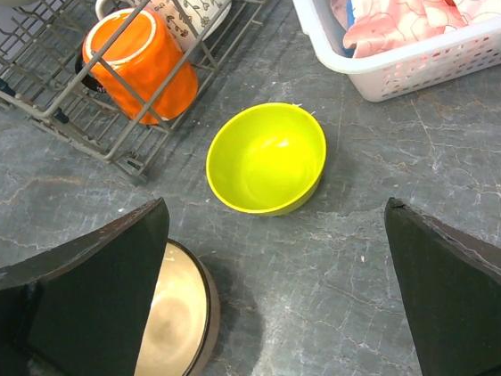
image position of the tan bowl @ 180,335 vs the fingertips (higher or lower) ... Lower
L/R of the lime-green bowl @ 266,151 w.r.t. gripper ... Left
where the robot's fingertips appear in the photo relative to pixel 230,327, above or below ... Above
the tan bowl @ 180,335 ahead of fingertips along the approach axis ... 1.4cm
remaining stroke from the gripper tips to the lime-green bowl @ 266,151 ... 18.1cm
